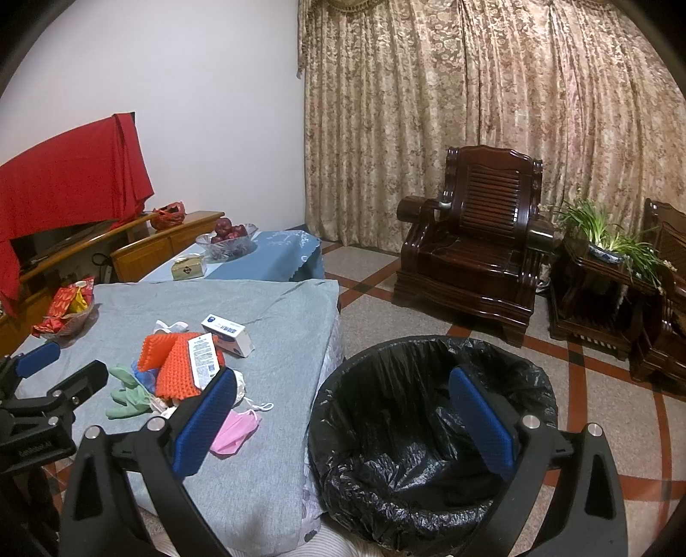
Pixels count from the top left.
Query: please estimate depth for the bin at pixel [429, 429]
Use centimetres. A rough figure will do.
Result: roughly 41 cm
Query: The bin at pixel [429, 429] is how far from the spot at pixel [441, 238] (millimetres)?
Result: roughly 1386 mm
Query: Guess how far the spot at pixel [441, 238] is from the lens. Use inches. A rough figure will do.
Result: roughly 62 in
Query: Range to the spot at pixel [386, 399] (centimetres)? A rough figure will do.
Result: roughly 42 cm
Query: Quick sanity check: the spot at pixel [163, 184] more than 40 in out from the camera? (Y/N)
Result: Y
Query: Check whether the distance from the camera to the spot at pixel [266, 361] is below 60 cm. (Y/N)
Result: Y
